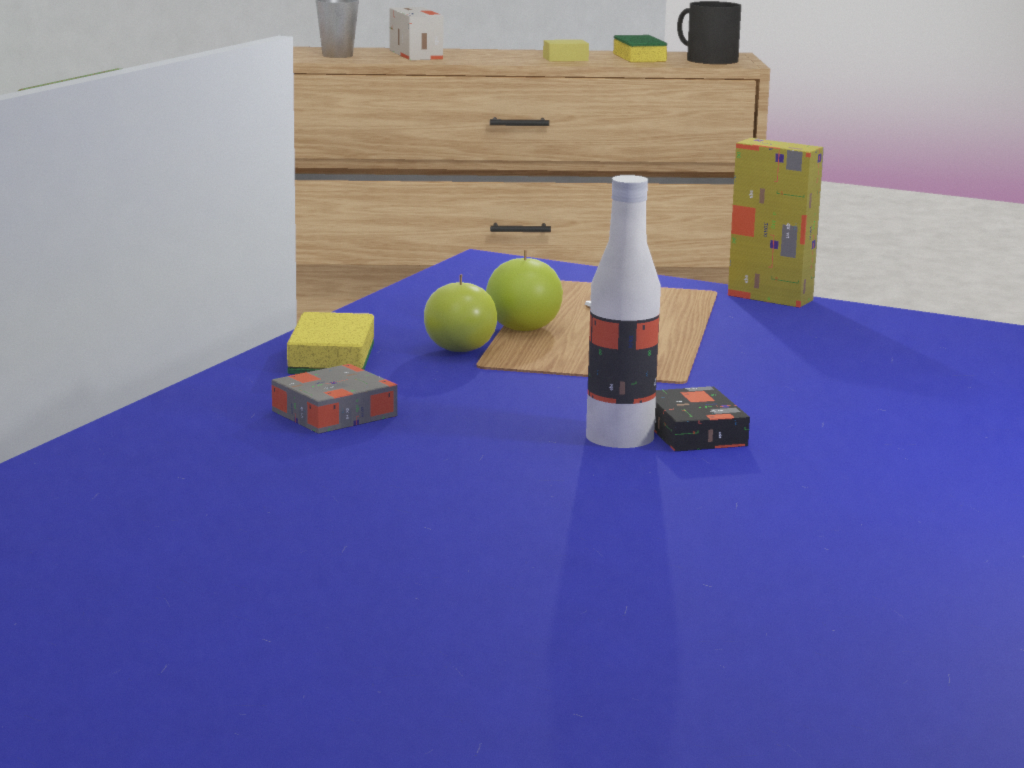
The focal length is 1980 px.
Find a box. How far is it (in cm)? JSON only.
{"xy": [775, 221], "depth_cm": 215.6}
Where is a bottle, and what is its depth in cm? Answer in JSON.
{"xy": [624, 327], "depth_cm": 168.7}
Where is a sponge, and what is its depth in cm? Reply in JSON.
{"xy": [330, 341], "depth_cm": 189.8}
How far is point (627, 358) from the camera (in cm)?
169.5
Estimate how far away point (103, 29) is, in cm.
564.4
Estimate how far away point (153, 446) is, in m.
1.699
